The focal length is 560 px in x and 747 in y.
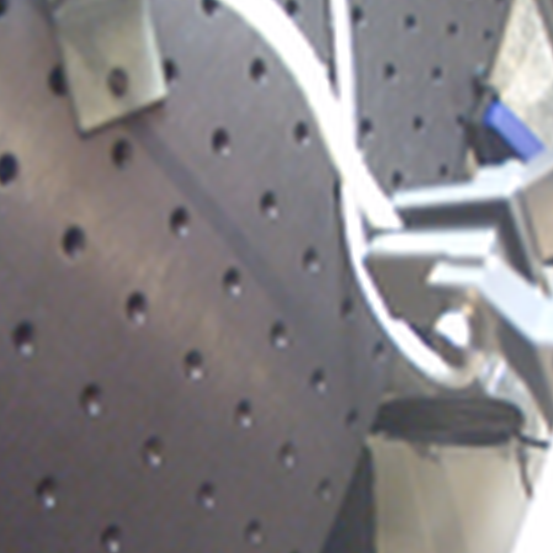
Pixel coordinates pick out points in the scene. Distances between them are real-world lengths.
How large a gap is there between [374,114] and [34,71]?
0.134 metres

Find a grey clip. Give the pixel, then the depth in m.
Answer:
(98, 45), 0.147 m

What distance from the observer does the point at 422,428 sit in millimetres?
475

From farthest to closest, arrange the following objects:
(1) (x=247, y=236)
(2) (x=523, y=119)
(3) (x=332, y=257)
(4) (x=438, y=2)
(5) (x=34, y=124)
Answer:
1. (2) (x=523, y=119)
2. (4) (x=438, y=2)
3. (3) (x=332, y=257)
4. (1) (x=247, y=236)
5. (5) (x=34, y=124)

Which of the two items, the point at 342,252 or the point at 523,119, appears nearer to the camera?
the point at 342,252

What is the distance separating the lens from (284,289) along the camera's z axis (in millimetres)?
196

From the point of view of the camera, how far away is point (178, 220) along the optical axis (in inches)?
7.23

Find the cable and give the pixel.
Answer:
[295,45]

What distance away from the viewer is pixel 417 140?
9.39 inches

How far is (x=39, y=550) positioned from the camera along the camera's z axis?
14.5cm

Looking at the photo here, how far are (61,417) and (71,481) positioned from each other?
0.015 meters

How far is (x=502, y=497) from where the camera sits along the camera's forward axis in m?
0.871

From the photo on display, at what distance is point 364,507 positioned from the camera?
2.800 ft

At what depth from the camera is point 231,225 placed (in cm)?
18.1

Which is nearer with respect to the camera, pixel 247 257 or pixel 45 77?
pixel 45 77

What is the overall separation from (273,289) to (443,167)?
0.110 metres

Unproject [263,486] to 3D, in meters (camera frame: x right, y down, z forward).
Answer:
(-0.005, 0.056, 0.194)

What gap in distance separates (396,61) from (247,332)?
0.111 meters

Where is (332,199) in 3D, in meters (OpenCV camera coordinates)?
(0.021, -0.022, 0.208)
